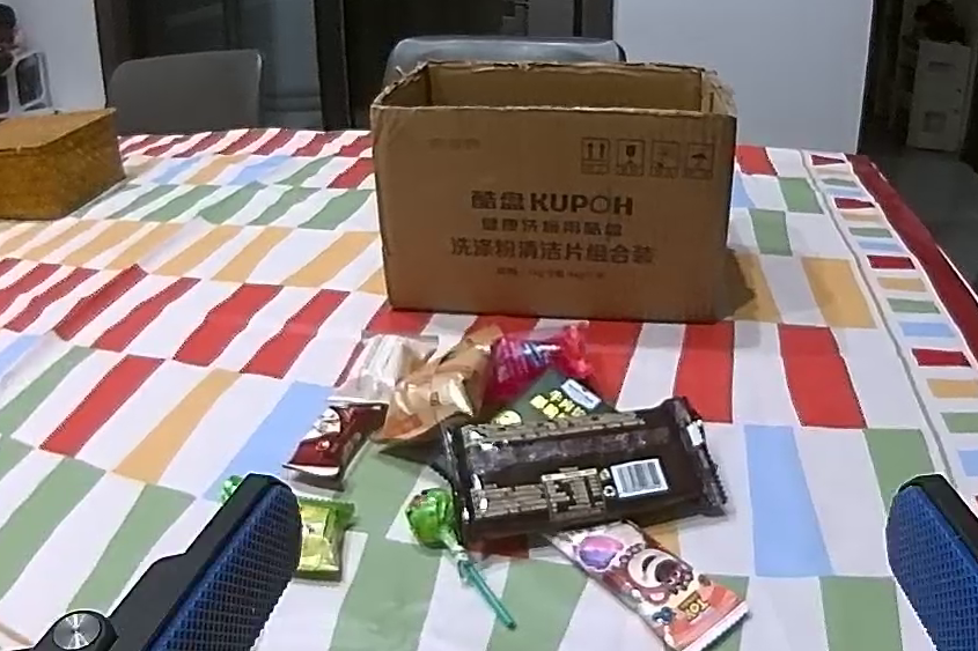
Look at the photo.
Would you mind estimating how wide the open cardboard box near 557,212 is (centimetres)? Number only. 23
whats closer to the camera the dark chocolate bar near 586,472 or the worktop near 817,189 dark chocolate bar
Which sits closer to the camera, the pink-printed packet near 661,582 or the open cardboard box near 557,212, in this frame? pink-printed packet
